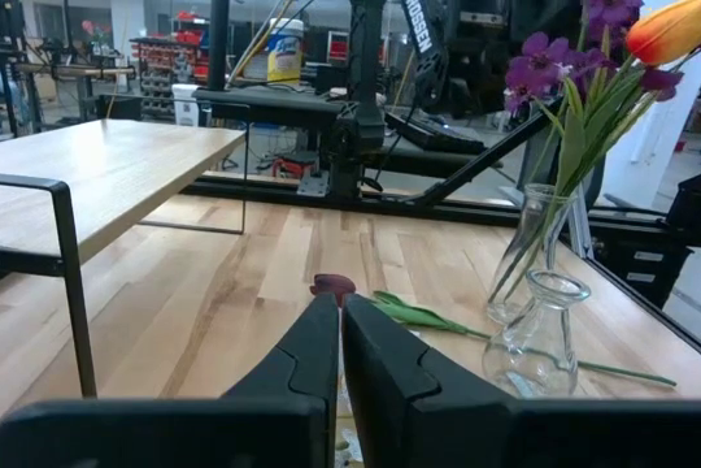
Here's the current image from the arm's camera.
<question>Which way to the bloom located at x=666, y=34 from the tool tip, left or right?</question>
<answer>right</answer>
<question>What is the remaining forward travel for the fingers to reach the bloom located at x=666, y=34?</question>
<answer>19.3 cm</answer>
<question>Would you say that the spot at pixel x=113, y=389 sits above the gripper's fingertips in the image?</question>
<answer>no</answer>
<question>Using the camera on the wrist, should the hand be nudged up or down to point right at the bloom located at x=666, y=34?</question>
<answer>up</answer>
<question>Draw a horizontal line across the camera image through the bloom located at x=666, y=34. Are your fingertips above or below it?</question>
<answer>below</answer>
